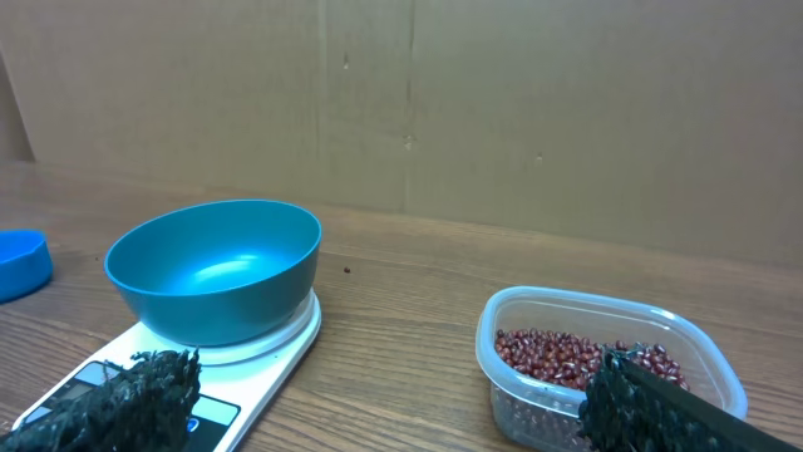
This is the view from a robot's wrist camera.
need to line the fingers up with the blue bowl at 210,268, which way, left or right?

Left

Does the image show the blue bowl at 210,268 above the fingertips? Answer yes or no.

Yes

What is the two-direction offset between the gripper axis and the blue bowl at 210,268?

Left by 186 mm, then down by 133 mm

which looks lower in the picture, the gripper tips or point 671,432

Point 671,432

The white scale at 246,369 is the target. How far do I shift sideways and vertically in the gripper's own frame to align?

Left by 118 mm, then down by 160 mm

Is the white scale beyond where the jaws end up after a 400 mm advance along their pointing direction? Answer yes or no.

No

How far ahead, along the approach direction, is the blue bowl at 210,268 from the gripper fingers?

Approximately 271 mm

